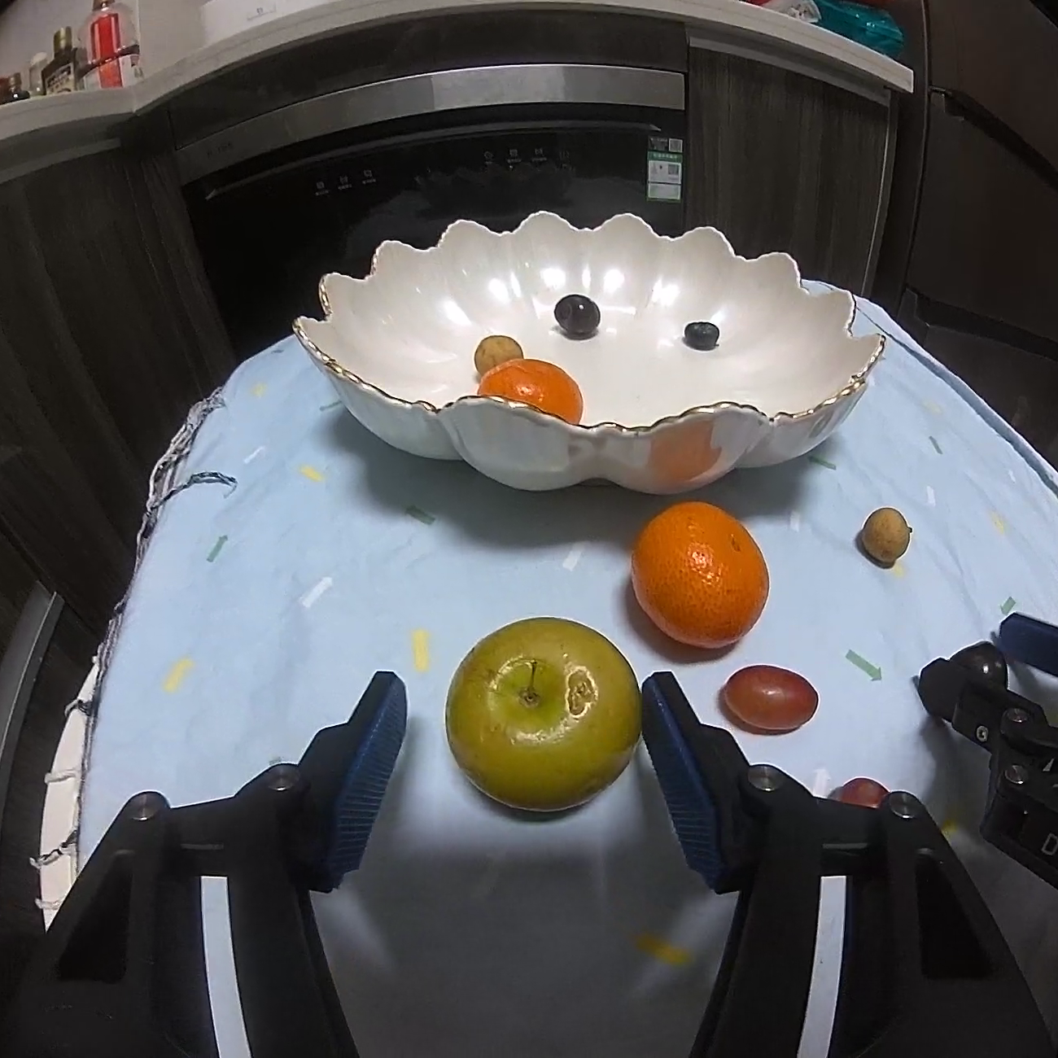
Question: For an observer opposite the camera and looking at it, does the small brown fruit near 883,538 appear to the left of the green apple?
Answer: yes

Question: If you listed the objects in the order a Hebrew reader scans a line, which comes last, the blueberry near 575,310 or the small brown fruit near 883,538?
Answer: the blueberry

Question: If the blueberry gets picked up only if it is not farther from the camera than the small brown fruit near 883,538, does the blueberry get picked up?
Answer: no

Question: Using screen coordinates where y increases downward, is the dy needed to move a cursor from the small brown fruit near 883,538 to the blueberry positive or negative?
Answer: negative

